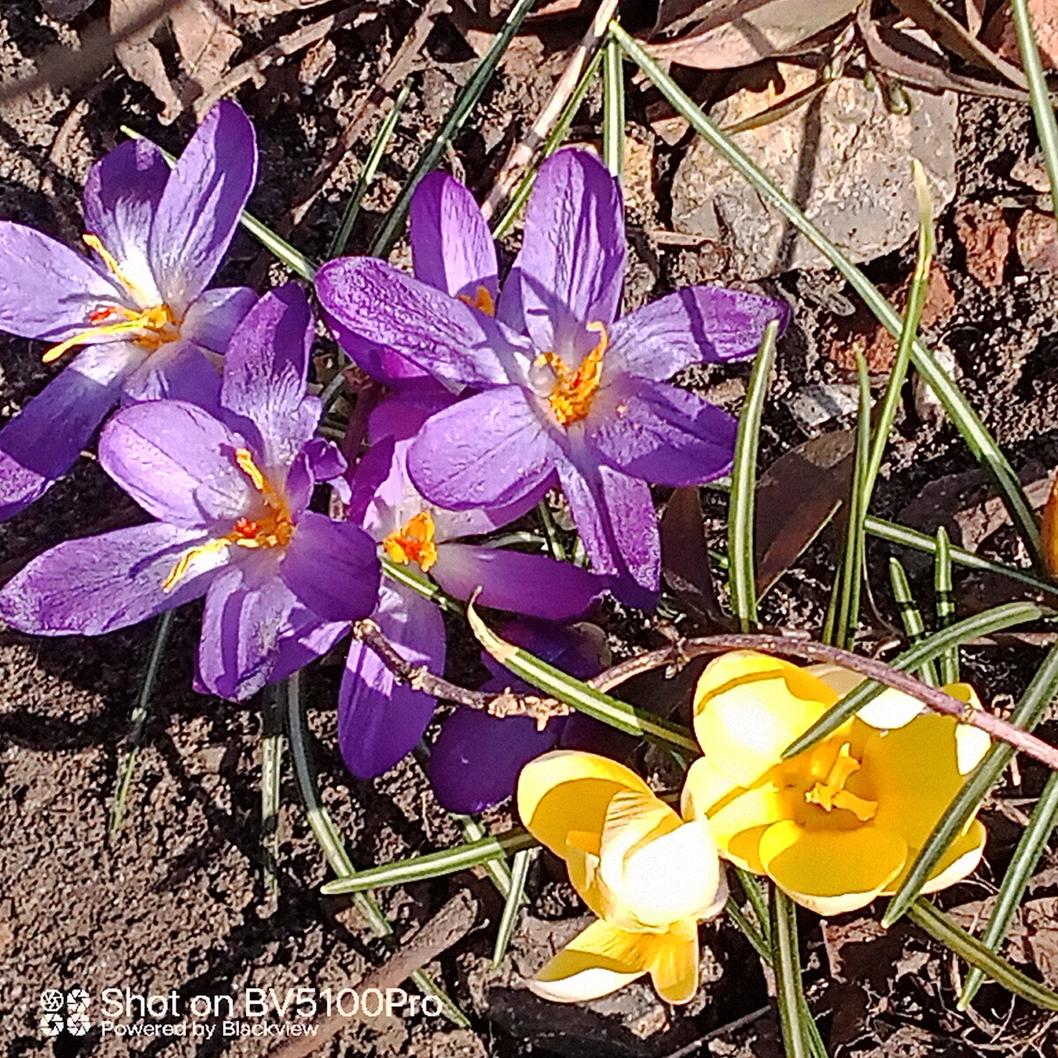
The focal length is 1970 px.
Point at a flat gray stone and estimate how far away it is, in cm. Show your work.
Location: (819, 173)
Endpoints: (673, 211), (954, 138)
Apparent size = sqrt((954 - 673)^2 + (211 - 138)^2) = 290 px
Actual size ≈ 7.0 cm
Distance = focal length * actual size / apparent size = 1970 * 7.0 / 290 = 47.6 cm
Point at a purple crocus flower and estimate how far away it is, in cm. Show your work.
Location: (561, 372)
Endpoints: (342, 258), (707, 480)
Apparent size = sqrt((707 - 342)^2 + (480 - 258)^2) = 427 px
Actual size ≈ 7.8 cm
Distance = focal length * actual size / apparent size = 1970 * 7.8 / 427 = 36.0 cm
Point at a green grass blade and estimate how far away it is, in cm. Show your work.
Location: (864, 289)
Endpoints: (614, 22), (1038, 560)
Apparent size = sqrt((1038 - 614)^2 + (560 - 22)^2) = 685 px
Actual size ≈ 12.9 cm
Distance = focal length * actual size / apparent size = 1970 * 12.9 / 685 = 37.1 cm
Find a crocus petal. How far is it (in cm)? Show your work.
Location: (418, 323)
Endpoints: (316, 274), (515, 367)
Apparent size = sqrt((515 - 316)^2 + (367 - 274)^2) = 220 px
Actual size ≈ 3.9 cm
Distance = focal length * actual size / apparent size = 1970 * 3.9 / 220 = 34.9 cm
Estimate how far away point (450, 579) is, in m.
0.371
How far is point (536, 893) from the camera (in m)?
0.440
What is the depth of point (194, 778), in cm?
45.0
